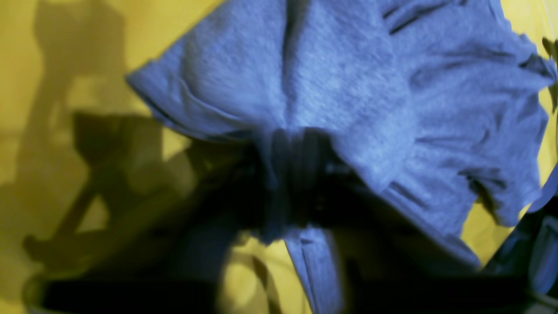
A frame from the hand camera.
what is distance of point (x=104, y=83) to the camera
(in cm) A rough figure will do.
14 centimetres from the camera.

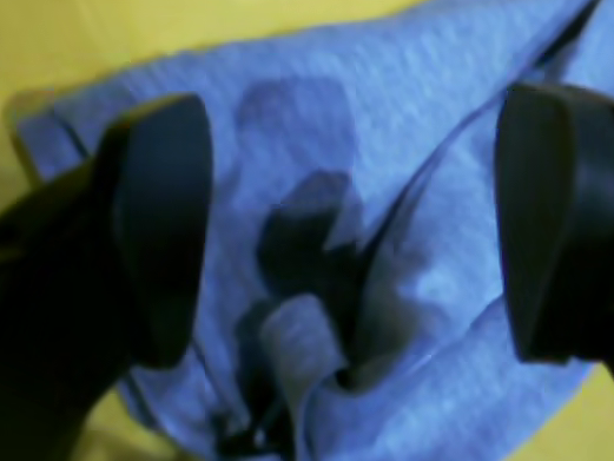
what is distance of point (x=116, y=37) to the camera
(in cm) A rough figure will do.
19 centimetres from the camera.

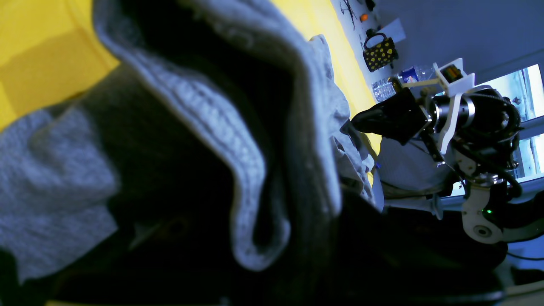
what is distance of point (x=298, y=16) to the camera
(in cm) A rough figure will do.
38 centimetres from the camera.

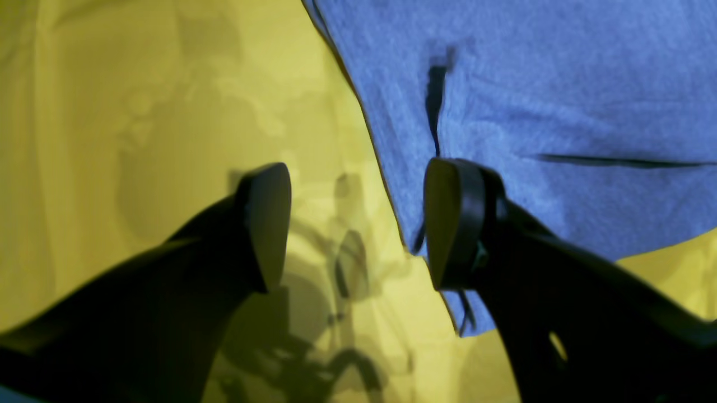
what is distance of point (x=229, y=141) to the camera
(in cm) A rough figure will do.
24 centimetres from the camera.

